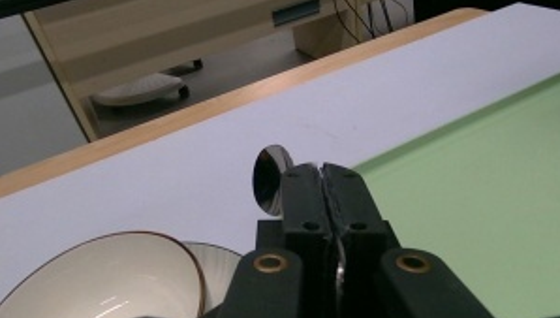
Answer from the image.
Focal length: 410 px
larger camera distance point 211,46 or point 247,76: point 247,76
bowl position in the image: 83,311
